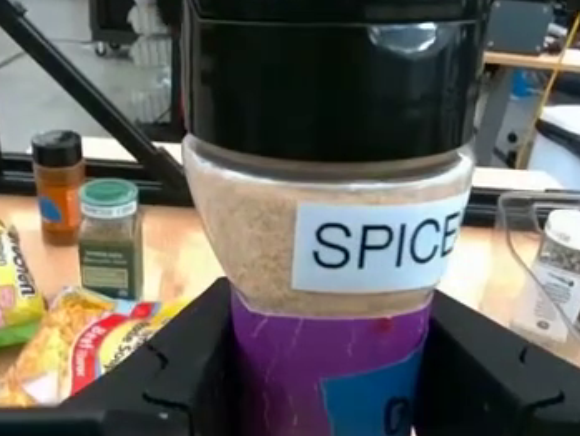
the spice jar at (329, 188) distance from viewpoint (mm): 68
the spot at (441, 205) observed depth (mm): 71
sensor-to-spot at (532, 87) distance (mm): 2742
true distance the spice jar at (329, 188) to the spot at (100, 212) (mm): 351
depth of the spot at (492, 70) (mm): 2502
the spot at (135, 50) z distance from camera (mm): 2657
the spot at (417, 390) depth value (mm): 88
